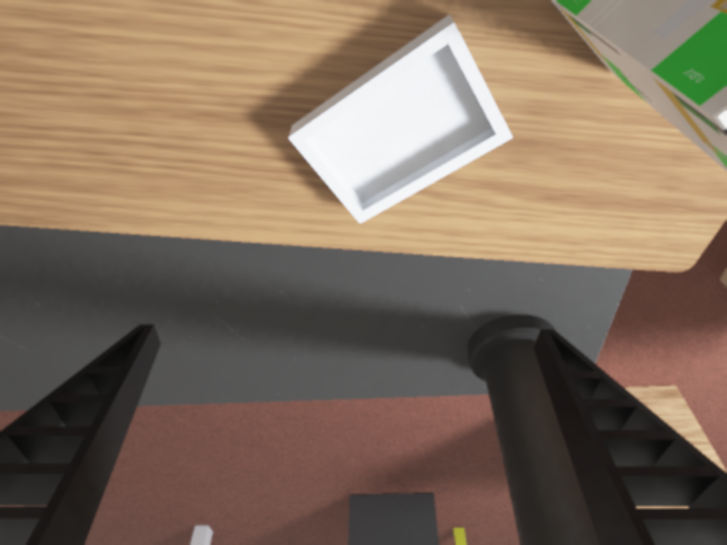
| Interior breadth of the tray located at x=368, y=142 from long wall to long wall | 0.068 metres |
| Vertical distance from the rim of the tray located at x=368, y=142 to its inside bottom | 0.012 metres |
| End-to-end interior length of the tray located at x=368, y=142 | 0.107 metres |
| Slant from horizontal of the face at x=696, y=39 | 90° |
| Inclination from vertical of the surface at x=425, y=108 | 90° |
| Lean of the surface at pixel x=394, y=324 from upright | 90° |
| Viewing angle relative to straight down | 41° |
